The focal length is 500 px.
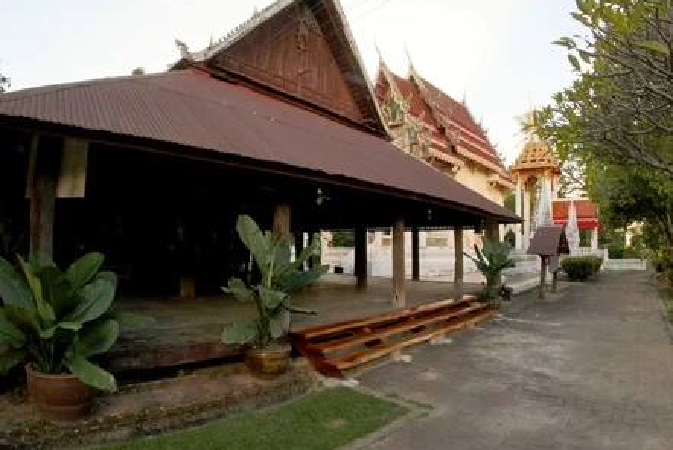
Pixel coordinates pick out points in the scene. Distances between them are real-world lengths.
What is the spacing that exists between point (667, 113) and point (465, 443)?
540 cm

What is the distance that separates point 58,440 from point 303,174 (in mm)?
3891

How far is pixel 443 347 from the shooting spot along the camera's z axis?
8949 mm

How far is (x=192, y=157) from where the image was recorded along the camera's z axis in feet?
18.1

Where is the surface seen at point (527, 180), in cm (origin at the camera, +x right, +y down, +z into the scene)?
(1253, -293, 3310)

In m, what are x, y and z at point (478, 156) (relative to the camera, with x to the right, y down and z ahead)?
(8.66, -4.20, 30.65)

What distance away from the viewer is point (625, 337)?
996cm

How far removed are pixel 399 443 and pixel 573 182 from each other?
1033 inches

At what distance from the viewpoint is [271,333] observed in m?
5.71

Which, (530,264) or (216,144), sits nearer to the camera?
(216,144)

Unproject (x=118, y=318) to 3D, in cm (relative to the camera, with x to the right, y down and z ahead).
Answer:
(-203, 86, 471)

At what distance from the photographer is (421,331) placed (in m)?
9.34

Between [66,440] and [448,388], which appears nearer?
[66,440]

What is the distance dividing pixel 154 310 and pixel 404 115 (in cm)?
1891

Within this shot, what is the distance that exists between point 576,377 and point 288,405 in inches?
160

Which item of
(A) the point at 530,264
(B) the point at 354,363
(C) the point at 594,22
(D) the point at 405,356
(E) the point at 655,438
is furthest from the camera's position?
(A) the point at 530,264

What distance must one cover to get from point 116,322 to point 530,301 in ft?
46.1

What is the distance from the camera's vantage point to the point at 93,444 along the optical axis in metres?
4.19

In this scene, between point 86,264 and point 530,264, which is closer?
point 86,264

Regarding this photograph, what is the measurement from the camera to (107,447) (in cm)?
415

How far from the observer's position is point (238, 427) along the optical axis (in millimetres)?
4717

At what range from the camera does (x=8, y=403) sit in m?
4.51

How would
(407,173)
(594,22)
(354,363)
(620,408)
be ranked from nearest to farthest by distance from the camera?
(594,22) < (620,408) < (354,363) < (407,173)
